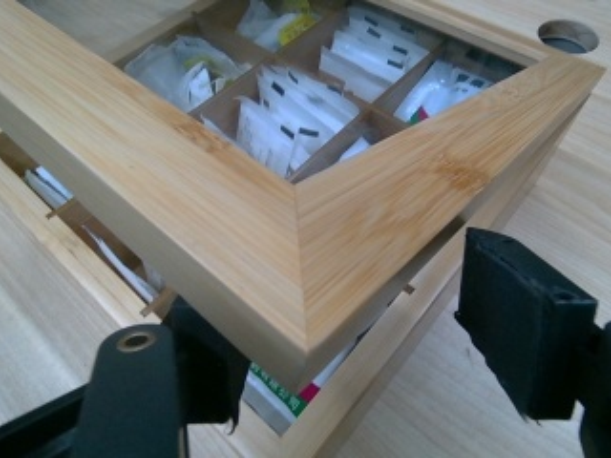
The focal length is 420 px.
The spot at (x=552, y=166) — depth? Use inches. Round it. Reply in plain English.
The spot at (x=552, y=166) lies at roughly 10 inches from the camera.

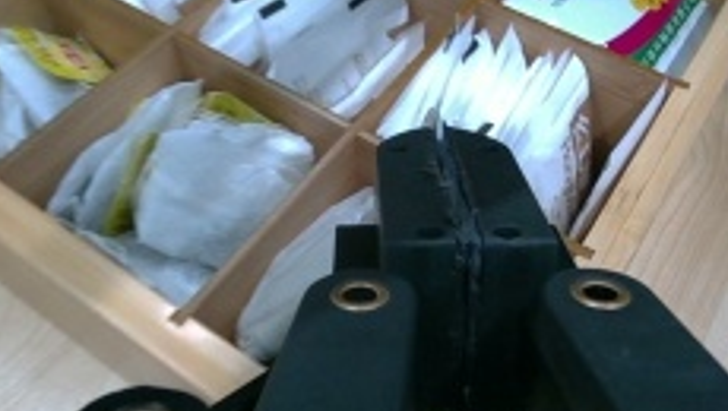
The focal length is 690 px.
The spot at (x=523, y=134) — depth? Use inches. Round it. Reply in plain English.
The spot at (x=523, y=134) lies at roughly 8 inches from the camera.

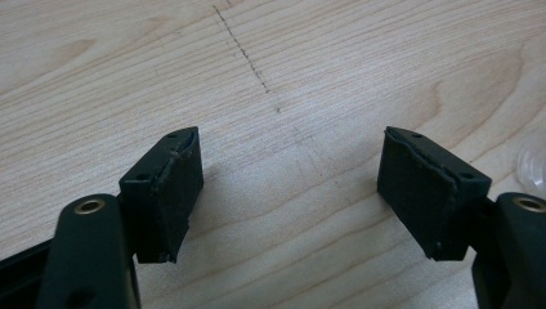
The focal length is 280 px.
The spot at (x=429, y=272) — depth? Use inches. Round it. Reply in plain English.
The spot at (x=429, y=272) lies at roughly 4 inches from the camera.

